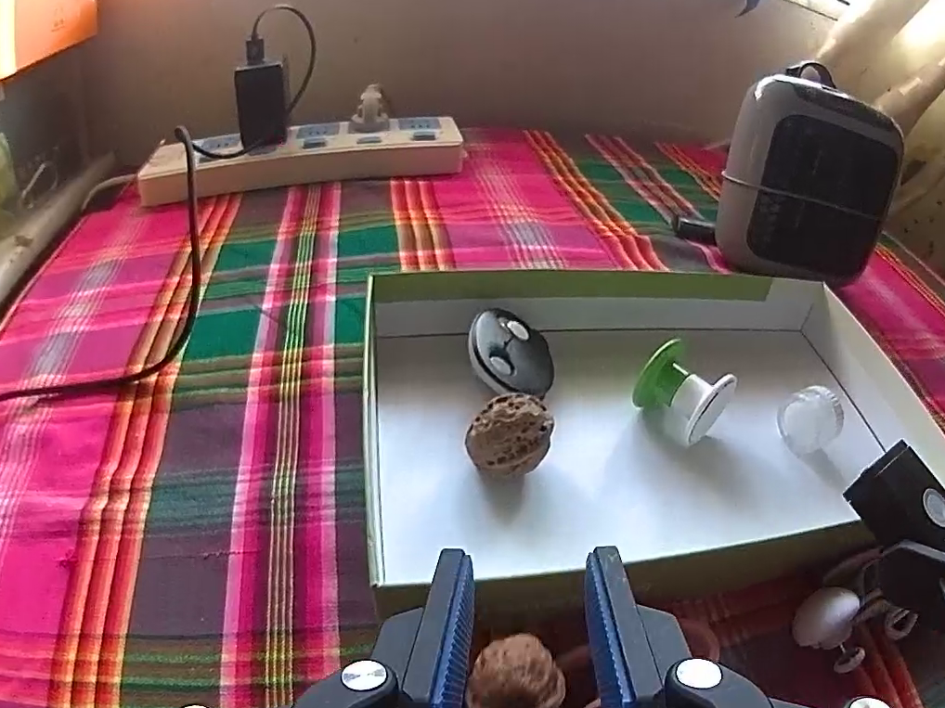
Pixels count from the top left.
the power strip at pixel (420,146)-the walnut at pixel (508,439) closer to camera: The walnut
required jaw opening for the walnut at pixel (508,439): 28 millimeters
